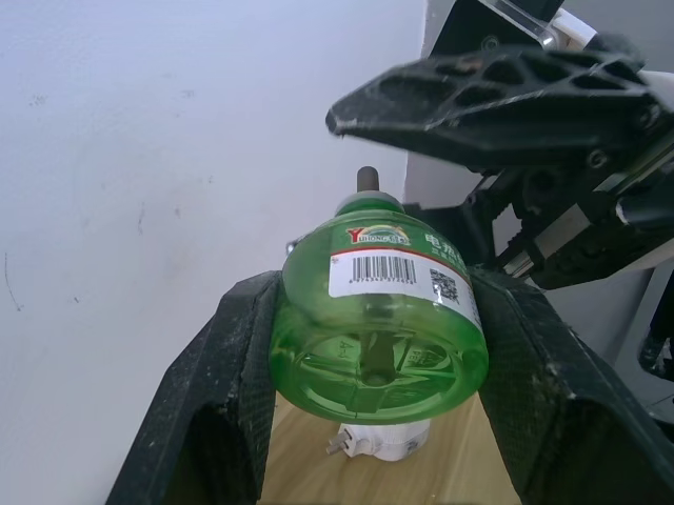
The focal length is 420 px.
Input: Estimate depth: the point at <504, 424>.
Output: 0.073 m
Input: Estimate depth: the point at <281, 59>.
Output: 0.358 m
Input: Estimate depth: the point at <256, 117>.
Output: 0.346 m
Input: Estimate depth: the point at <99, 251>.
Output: 0.249 m
